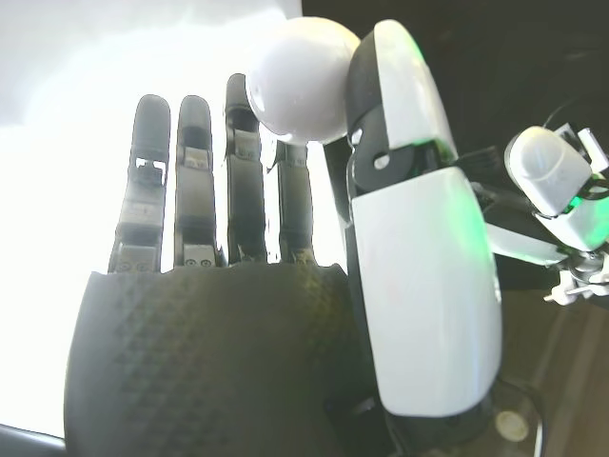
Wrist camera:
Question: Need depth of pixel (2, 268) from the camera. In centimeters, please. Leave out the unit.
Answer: 28.6

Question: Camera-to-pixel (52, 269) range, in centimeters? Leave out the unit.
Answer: 31.3

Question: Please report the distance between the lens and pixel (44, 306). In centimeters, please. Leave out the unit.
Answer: 31.6

